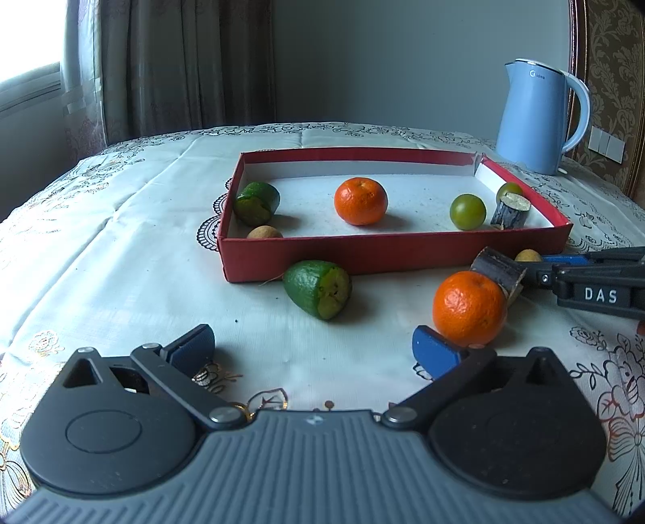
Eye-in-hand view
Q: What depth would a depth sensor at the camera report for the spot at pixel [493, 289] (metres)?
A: 0.142 meters
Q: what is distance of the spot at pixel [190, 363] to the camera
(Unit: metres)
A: 0.114 meters
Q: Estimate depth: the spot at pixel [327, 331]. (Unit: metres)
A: 0.163 meters
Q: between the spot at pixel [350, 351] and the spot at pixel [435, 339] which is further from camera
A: the spot at pixel [350, 351]
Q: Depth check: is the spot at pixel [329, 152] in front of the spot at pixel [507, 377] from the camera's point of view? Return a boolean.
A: false
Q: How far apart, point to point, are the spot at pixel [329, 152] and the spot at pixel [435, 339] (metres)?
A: 0.275 meters
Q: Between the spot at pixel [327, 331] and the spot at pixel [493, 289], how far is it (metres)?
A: 0.095 meters
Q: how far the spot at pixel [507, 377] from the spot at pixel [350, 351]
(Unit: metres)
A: 0.086 meters
